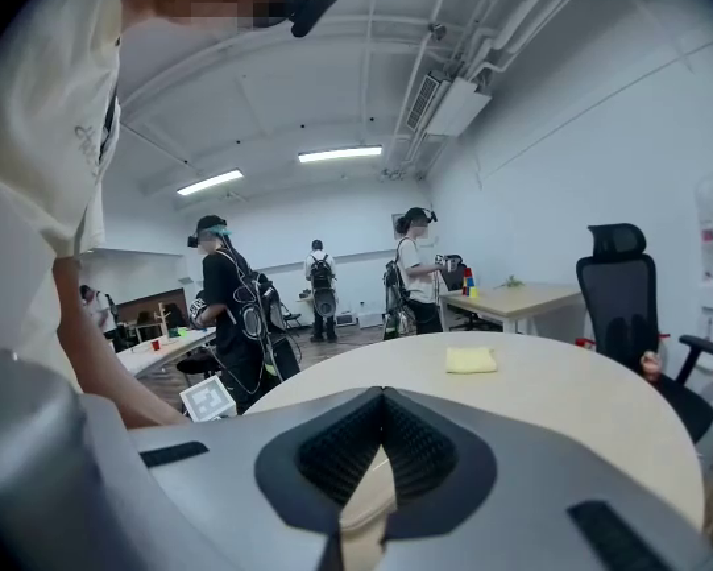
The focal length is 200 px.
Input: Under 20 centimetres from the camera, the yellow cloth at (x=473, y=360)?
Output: No
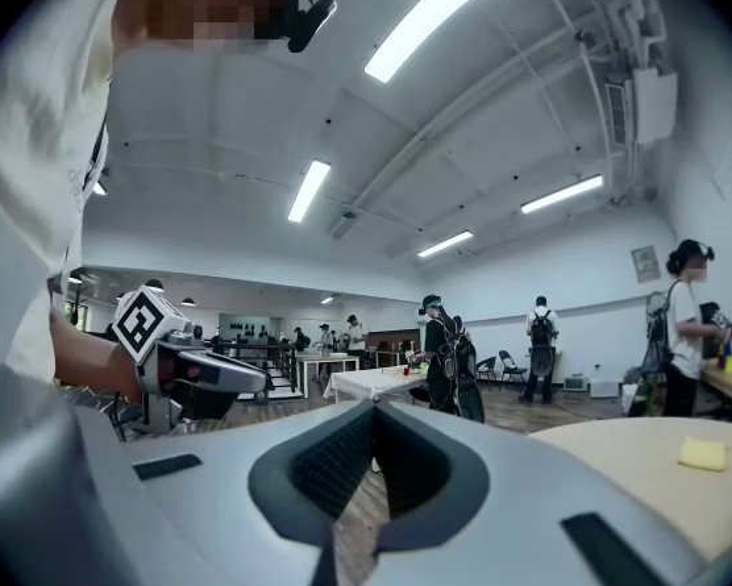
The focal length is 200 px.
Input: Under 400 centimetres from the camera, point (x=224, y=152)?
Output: Yes
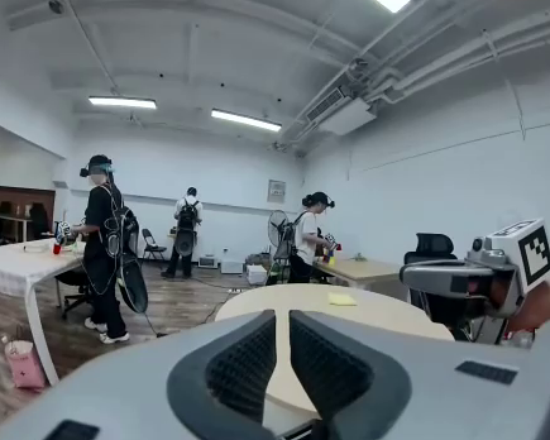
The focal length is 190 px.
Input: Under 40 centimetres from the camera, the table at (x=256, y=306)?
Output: No
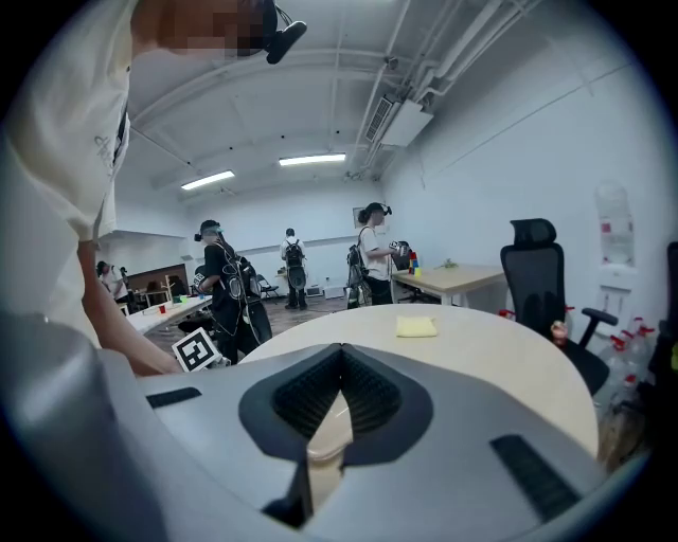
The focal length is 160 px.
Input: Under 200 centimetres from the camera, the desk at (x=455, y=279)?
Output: Yes
